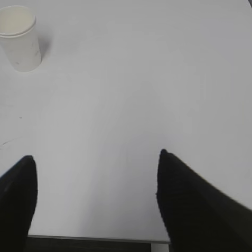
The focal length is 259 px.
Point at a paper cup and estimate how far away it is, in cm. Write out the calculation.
Pixel: (17, 38)
Endpoints: (2, 47), (35, 28)
Size in pixels = √((35 - 2)² + (47 - 28)²) = 38 px
Real size ≈ 6.2 cm
Distance from the camera = focal length · real size / size in pixels = 259 · 6.2 / 38 = 42.3 cm
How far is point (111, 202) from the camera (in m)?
0.326
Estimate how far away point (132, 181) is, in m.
0.341
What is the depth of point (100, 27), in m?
0.527
